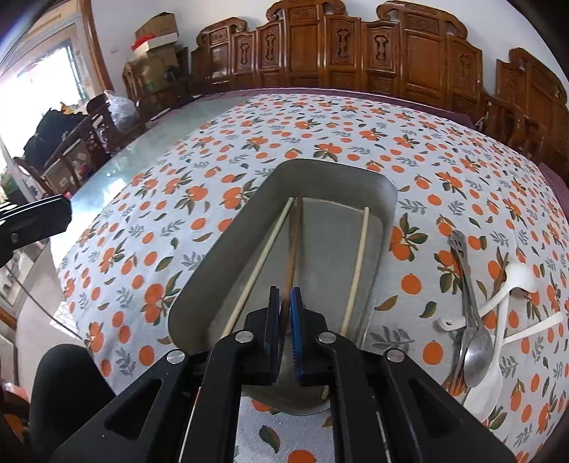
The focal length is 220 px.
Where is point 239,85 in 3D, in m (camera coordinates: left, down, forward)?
(0.318, -1.129, 1.290)

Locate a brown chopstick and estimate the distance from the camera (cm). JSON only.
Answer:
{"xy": [293, 242], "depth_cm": 21.3}

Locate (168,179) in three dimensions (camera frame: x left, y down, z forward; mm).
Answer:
(211, -112, 351)

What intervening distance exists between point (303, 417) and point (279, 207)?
0.678ft

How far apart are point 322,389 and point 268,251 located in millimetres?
134

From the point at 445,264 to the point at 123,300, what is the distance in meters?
0.356

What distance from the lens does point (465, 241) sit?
7.26 inches

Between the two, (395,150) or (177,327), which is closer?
(177,327)

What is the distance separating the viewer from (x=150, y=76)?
1.173 meters

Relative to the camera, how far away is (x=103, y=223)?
30.9 cm

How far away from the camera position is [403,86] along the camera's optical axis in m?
0.820

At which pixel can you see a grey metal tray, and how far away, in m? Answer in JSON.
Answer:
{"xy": [355, 171], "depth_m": 0.204}

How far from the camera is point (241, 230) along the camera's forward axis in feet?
0.612

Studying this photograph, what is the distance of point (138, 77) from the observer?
114.2cm

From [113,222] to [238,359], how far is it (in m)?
0.377

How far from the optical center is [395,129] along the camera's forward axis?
0.369 m

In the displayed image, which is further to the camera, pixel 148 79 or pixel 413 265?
pixel 148 79

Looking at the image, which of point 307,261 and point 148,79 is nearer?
point 307,261

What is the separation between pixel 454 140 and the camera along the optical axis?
1.106ft
